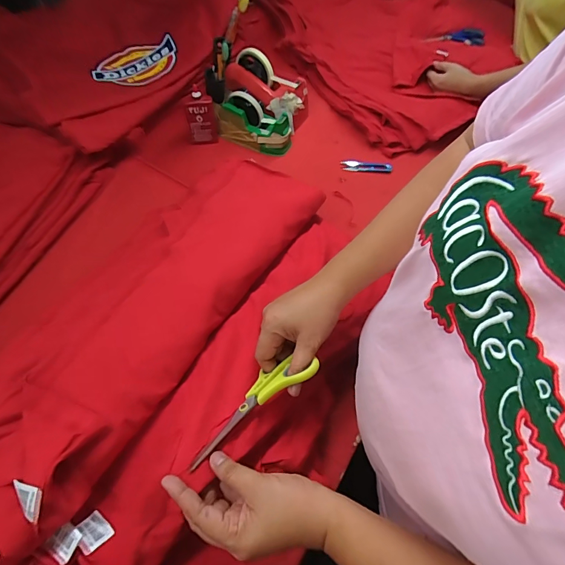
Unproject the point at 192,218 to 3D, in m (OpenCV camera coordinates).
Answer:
(-0.143, -0.102, 0.572)

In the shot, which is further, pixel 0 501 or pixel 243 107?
pixel 243 107

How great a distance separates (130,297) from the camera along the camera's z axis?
49.6cm

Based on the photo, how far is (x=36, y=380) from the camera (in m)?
0.409

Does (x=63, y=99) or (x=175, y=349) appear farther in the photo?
(x=63, y=99)

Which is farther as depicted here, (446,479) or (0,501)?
(0,501)

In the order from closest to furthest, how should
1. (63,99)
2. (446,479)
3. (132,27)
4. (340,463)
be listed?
(446,479) → (340,463) → (63,99) → (132,27)

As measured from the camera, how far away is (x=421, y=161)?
0.770 m

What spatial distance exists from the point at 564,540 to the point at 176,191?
70.3 cm

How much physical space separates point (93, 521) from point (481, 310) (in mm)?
443

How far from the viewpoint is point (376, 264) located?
0.420 m

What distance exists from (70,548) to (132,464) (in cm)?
8.8

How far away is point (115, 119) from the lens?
69.2 cm

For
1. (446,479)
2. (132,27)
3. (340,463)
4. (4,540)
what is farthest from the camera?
(132,27)

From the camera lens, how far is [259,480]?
1.124ft

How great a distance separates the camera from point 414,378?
0.278 meters

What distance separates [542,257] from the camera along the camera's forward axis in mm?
191

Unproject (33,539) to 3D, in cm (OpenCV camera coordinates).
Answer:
(-23.3, 24.1, 34.0)

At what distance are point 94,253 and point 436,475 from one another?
0.566 meters

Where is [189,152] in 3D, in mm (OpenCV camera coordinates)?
(-197, -277, 770)

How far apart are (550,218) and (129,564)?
46.7 cm

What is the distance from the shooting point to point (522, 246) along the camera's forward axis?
199mm

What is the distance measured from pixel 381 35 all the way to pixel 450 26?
204mm
